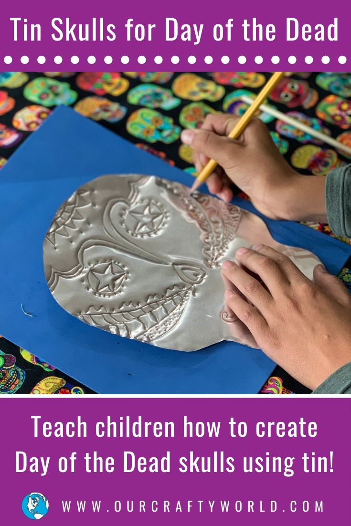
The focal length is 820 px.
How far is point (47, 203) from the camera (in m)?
0.66
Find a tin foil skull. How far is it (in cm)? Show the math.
Position in the image: (151, 261)
Edge pixels: (44, 244), (311, 275)
Apparent size = sqrt((311 - 44)**2 + (275 - 244)**2) = 269 px
Actual size ~ 20.8 cm
Depth = focal length * actual size / apparent size = 820 * 20.8 / 269 = 63.4 cm
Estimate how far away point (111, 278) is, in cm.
62.2
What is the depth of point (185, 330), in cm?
60.6
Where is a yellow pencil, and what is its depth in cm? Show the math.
Position in the image: (240, 125)
Edge pixels: (192, 190), (280, 71)
Apparent size = sqrt((280 - 192)**2 + (190 - 71)**2) = 148 px
Actual size ~ 11.8 cm
Depth = focal length * actual size / apparent size = 820 * 11.8 / 148 = 65.4 cm
